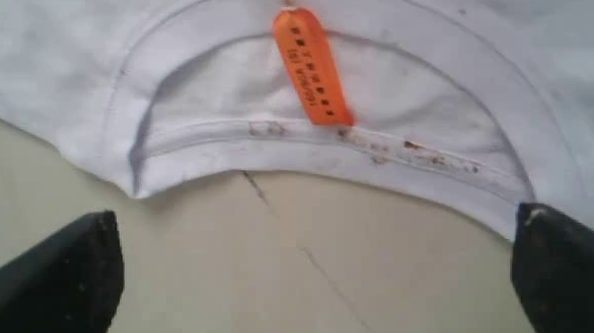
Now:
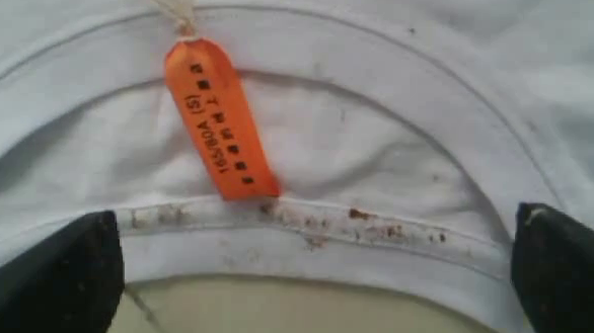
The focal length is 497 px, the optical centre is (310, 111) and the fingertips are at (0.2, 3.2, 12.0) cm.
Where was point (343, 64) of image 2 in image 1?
[406, 33]
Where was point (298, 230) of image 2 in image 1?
[366, 151]
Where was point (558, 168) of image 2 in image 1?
[573, 129]
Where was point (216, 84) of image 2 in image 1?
[309, 42]
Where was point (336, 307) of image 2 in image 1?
[390, 207]
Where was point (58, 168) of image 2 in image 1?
[200, 88]
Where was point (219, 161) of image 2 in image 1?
[310, 97]
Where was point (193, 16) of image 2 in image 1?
out of view
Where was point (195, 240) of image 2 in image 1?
[292, 148]
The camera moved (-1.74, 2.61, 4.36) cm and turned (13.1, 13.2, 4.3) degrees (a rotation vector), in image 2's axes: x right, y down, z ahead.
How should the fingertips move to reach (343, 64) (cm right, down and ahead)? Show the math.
Match in image 1: (406, 33)
Lens distortion: small
With the camera's turn undone = (406, 33) rotated by (-13.1, -13.2, -4.3) degrees = (288, 146)
Shift in y = 146 − 64 = 82 px
Pixels from centre = 146 − 111 = 35 px
Depth = (focal length × move down − pixels from centre × move ahead) ÷ shift = (497 × 2.61 − 35 × 4.36) ÷ 82 = (1297.17 − 152.6) ÷ 82 = 1144.57 ÷ 82 = 14.0 cm
Right of the camera = (x − centre x) × depth ÷ focal length = (343 − 310) × 14.0 ÷ 497 = 0.9 cm
Down from the camera = (y − centre y) × depth ÷ focal length = (64 − 111) × 14.0 ÷ 497 = -1.3 cm
Offset = (right, down, depth) − fingertips = (0.9, -1.3, 14.0) − (0.2, 3.2, 12.0) = (0.7, -4.5, 2.0) cm
Between the fingers? no
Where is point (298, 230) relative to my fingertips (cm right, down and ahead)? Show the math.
Match in image 1: (366, 151)
Lens distortion: small
With the camera's turn undone = (366, 151) rotated by (-13.1, -13.2, -4.3) degrees = (258, 270)
Shift in x = 258 − 298 = -40 px
Pixels from centre = 258 − 310 = -52 px
Depth = (focal length × move right − pixels from centre × move ahead) ÷ shift = (497 × (-1.74) − (-52) × 4.36) ÷ (-40) = (-864.78 − (-226.72)) ÷ (-40) = -638.06 ÷ (-40) = 16.0 cm
Right of the camera = (x − centre x) × depth ÷ focal length = (298 − 310) × 16.0 ÷ 497 = -0.4 cm
Down from the camera = (y − centre y) × depth ÷ focal length = (230 − 111) × 16.0 ÷ 497 = 3.8 cm
Offset = (right, down, depth) − fingertips = (-0.4, 3.8, 16.0) − (0.2, 3.2, 12.0) = (-0.6, 0.6, 4.0) cm
Between the fingers? no
